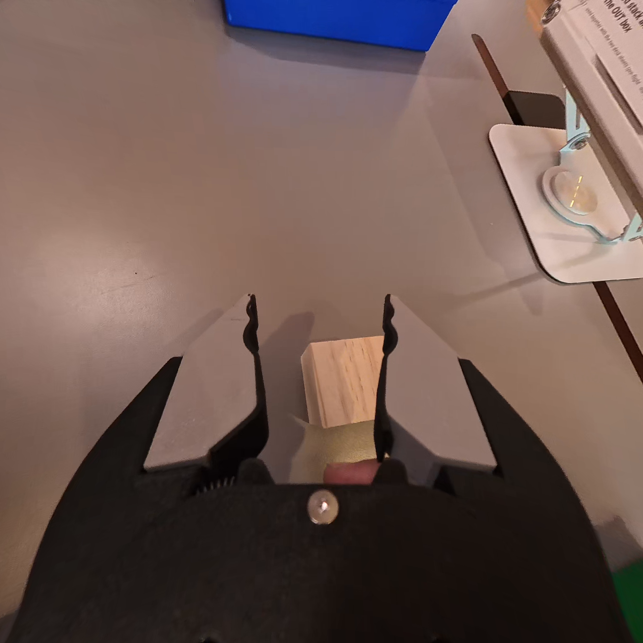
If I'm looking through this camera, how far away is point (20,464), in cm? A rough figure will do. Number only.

16

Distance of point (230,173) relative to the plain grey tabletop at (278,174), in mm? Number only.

45

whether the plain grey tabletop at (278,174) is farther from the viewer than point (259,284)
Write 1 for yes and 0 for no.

1

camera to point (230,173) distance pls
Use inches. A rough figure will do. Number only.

10

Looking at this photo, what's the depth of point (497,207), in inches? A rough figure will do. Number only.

12

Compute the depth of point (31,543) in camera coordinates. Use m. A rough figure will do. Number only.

0.15

